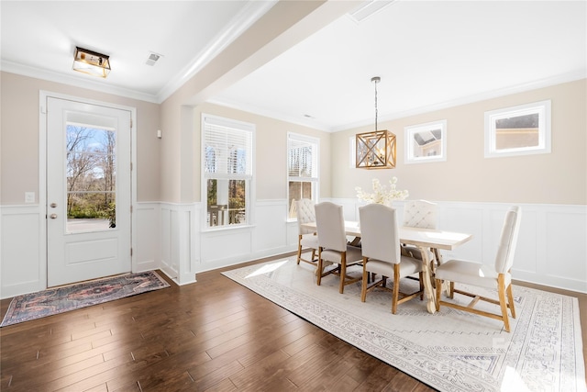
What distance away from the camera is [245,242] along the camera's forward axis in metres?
4.66

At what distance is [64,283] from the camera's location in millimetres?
3414

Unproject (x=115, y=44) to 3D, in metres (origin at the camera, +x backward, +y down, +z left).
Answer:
(-2.65, -1.47, 1.74)

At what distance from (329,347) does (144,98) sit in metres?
4.01

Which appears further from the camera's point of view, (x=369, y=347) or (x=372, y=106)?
(x=372, y=106)

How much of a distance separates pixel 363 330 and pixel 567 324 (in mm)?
1888

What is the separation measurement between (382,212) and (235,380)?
189 centimetres

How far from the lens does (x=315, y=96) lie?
418 centimetres

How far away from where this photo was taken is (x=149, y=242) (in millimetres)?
4062

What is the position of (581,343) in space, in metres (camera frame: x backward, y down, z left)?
(-2.18, 1.18, -2.30)

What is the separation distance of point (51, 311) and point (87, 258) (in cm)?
96

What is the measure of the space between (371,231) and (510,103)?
9.75 ft

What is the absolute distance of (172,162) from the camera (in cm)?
371

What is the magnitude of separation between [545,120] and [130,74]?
534 cm

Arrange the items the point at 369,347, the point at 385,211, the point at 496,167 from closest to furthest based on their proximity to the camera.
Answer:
the point at 369,347, the point at 385,211, the point at 496,167

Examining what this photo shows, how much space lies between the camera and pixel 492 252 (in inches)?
157

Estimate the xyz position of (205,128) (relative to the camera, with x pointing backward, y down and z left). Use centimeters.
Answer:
(-417, -104, 134)

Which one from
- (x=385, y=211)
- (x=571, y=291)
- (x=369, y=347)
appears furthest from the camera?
(x=571, y=291)

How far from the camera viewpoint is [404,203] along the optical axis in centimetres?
487

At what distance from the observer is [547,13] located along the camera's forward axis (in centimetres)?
221

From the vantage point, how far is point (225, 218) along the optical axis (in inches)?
176

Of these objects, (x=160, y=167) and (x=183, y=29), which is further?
(x=160, y=167)
